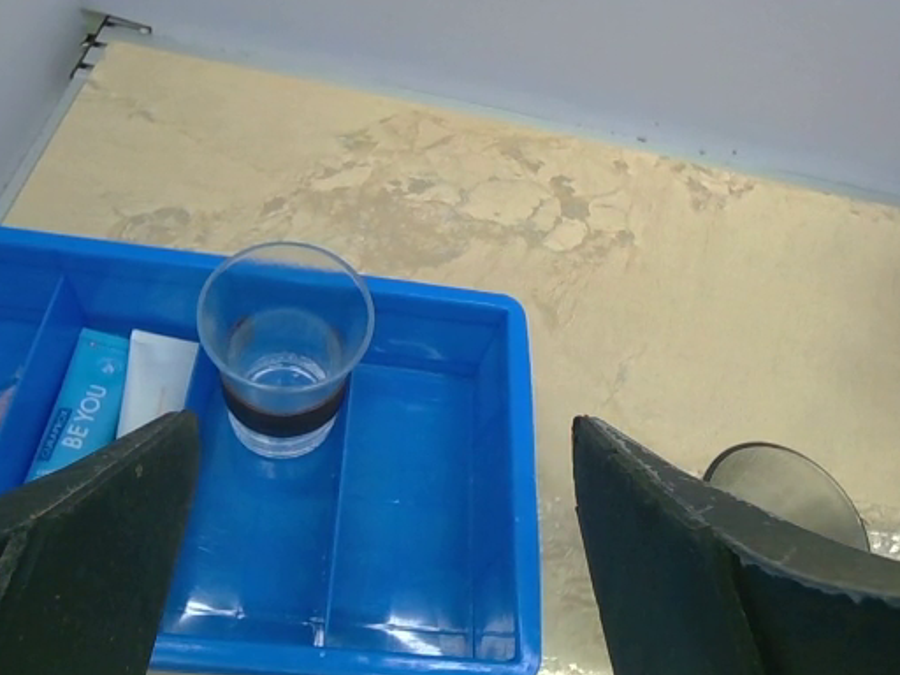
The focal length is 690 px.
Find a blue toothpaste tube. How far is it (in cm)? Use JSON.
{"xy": [87, 410], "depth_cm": 37.0}
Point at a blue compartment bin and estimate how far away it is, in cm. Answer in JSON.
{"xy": [371, 559], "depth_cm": 37.8}
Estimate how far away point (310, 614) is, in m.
0.359
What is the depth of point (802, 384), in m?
0.497
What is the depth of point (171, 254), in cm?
36.3
